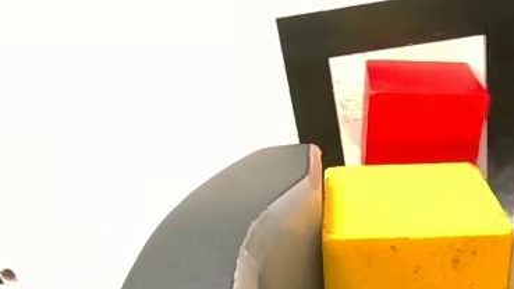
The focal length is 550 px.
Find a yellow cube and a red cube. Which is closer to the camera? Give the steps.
Yellow cube: at (399, 274), depth ≈ 11.1 cm
Red cube: at (424, 106), depth ≈ 18.6 cm
Comparison: 11.1 < 18.6
Closer: yellow cube
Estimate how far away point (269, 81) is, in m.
0.23
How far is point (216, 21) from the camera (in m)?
0.21
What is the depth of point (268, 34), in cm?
21.5
